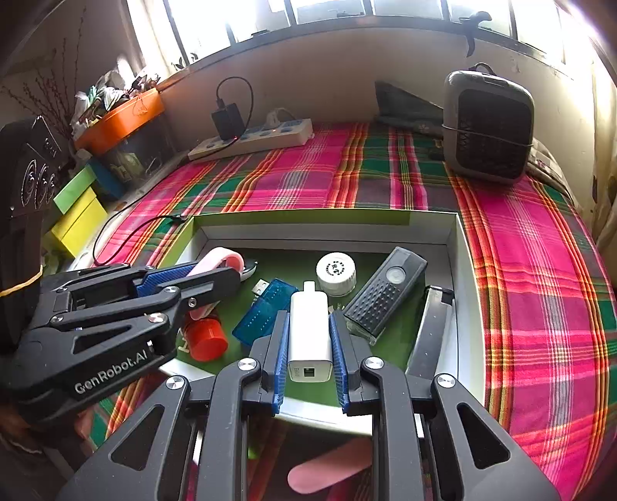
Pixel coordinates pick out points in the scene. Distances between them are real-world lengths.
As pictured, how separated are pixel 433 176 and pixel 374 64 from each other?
0.246m

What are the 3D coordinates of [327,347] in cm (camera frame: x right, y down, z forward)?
(0.9, 3.9, 9.9)

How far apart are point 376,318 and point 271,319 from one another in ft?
0.220

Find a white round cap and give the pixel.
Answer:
[336,270]

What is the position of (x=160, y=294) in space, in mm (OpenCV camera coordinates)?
(-68, 17, 95)

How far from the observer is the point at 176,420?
0.157ft

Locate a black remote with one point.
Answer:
[386, 295]

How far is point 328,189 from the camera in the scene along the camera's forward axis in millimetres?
257

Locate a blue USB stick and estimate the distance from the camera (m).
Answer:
(262, 310), 0.155 m

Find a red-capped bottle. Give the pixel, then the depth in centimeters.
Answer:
(204,339), 13.5 centimeters

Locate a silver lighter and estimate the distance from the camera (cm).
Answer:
(432, 328), 12.8 cm

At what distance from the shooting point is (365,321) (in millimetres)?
127

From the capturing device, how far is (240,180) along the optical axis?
312mm

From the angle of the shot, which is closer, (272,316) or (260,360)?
(260,360)

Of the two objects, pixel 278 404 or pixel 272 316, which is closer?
pixel 278 404

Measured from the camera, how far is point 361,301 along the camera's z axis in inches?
5.37

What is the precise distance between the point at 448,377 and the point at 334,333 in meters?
0.052

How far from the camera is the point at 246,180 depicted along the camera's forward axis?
1.006 ft

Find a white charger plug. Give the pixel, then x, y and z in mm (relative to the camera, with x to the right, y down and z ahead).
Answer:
(311, 332), at (2, 33, 104)

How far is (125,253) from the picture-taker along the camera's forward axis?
11.00 inches

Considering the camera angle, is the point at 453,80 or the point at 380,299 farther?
the point at 453,80

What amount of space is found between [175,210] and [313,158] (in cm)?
22.0

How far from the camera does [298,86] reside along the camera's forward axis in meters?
0.369
